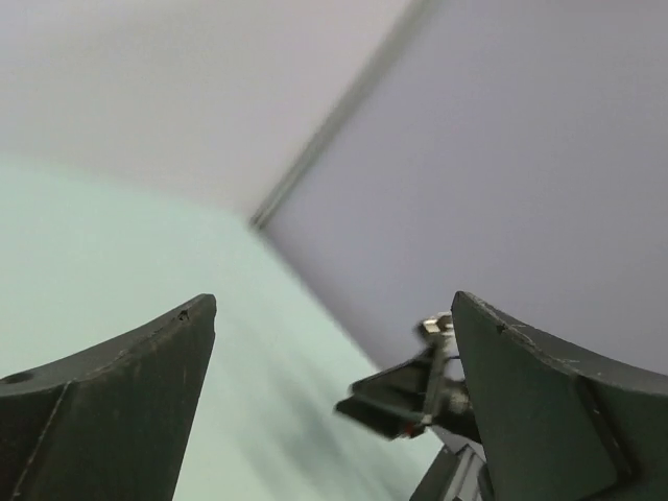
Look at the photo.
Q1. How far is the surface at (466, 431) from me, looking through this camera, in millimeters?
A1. 456 millimeters

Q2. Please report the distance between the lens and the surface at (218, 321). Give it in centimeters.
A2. 54.4 centimeters

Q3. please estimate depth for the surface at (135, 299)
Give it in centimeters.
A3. 46.8 centimeters

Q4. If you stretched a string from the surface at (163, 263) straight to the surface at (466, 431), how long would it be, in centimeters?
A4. 44.0 centimeters

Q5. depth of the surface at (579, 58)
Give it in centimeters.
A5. 76.3 centimeters

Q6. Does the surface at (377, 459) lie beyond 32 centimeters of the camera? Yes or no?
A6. Yes

